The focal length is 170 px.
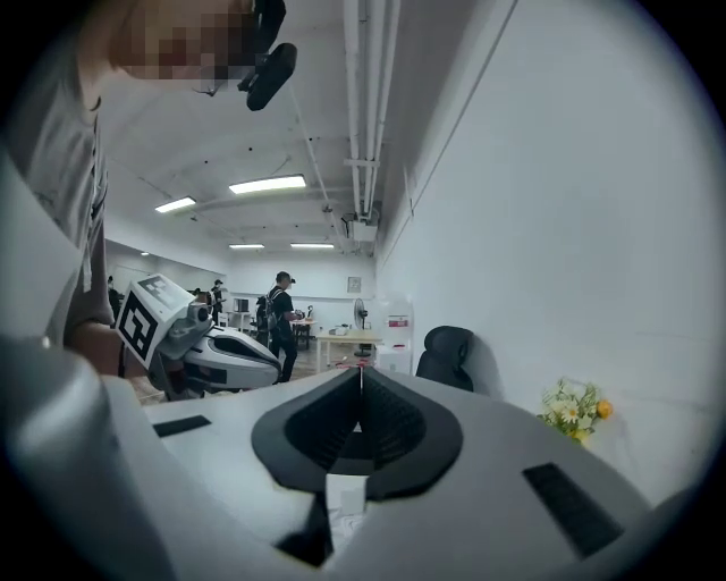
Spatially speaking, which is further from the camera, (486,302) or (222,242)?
(222,242)

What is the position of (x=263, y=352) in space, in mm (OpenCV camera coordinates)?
(-118, 76, 178)

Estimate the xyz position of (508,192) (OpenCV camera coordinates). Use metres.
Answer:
(0.466, -0.308, 0.418)

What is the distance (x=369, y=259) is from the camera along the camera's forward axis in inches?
211.29

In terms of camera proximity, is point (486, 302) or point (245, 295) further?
point (245, 295)

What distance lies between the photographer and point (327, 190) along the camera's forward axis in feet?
9.928

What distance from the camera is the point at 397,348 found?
4.956ft

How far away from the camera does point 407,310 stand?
5.065ft

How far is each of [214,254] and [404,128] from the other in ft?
21.917

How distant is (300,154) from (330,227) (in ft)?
7.830

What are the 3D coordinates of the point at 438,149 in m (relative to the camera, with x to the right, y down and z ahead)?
(0.470, -0.882, 0.875)

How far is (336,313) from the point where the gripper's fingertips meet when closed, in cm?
525.8

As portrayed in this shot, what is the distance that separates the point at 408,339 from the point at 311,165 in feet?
9.950

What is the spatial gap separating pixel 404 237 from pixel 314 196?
236.1 centimetres

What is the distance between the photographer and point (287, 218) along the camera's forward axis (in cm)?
412.1

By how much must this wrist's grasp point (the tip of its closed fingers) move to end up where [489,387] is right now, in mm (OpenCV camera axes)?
(454, 305, 379)

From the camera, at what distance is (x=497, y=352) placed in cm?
48.2

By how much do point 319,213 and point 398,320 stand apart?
3521 mm

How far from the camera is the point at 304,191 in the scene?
3.120 m

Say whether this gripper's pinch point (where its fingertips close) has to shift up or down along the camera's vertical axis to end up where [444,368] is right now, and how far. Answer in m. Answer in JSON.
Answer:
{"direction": "down", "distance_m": 0.298}

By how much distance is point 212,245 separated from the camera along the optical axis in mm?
4819

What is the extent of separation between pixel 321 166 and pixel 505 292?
10.469 feet

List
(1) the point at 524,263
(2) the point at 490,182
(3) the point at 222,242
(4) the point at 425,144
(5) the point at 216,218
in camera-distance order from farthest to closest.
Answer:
(3) the point at 222,242
(5) the point at 216,218
(4) the point at 425,144
(2) the point at 490,182
(1) the point at 524,263

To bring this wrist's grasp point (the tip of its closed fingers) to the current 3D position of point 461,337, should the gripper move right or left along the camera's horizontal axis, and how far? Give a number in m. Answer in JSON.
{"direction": "right", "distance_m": 0.385}

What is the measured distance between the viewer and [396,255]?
2.354 m

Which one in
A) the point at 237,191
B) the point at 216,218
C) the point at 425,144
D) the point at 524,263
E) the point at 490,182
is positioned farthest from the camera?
the point at 216,218

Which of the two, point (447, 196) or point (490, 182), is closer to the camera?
point (490, 182)
